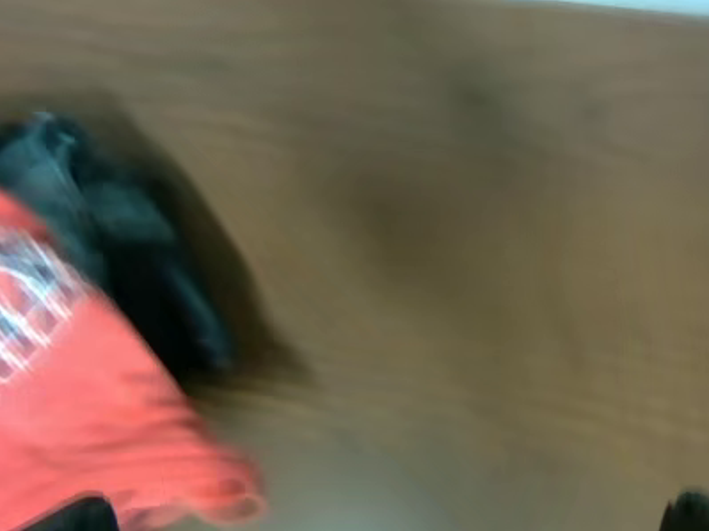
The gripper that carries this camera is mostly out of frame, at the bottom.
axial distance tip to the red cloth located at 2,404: 12.6 cm
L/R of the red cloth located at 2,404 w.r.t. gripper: left
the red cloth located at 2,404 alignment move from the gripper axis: left by 16.0 cm, down by 6.4 cm
